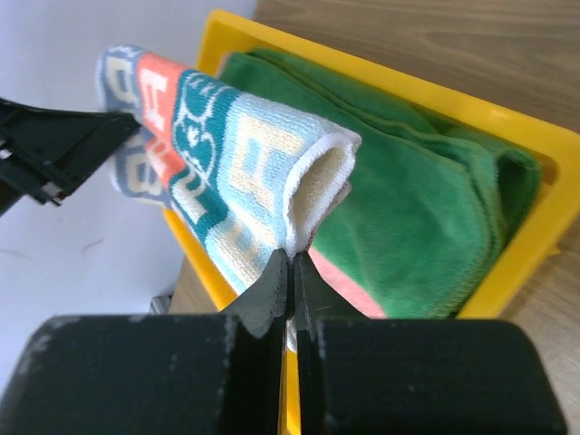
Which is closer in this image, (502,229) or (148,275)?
(502,229)

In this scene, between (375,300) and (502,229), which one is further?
(375,300)

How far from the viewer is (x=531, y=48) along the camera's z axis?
0.729ft

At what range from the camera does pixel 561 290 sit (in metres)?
0.203

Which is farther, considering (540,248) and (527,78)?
(527,78)

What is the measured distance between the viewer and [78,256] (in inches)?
19.67

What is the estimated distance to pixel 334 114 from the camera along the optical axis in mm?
255

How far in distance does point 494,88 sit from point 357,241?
0.452ft

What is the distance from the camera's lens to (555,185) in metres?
0.155

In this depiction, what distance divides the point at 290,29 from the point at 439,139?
27.6cm

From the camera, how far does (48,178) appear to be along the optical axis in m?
0.259

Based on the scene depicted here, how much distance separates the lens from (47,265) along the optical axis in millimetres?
481

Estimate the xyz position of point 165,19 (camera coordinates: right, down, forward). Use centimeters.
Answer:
(-15.5, -22.2, 41.1)

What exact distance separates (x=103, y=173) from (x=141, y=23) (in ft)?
0.626

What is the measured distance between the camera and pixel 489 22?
0.792ft

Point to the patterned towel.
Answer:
(227, 146)

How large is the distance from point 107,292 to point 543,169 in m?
0.598

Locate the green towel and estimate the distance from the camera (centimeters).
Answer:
[417,208], 21.4 centimeters

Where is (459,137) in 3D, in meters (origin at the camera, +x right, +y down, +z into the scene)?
(0.089, -0.040, 0.193)
